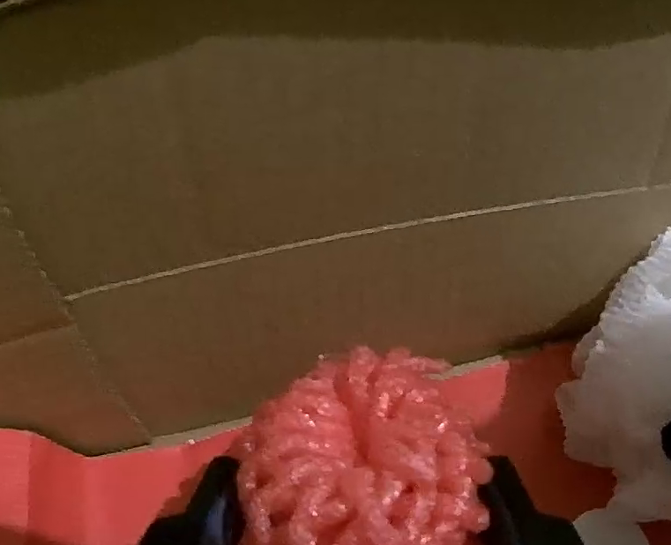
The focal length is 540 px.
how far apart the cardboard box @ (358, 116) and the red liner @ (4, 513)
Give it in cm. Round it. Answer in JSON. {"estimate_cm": 14}
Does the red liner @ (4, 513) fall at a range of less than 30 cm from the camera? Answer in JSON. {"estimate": true}
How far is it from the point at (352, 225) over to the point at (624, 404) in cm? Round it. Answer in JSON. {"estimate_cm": 9}
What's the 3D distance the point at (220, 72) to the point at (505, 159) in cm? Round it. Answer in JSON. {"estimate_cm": 7}
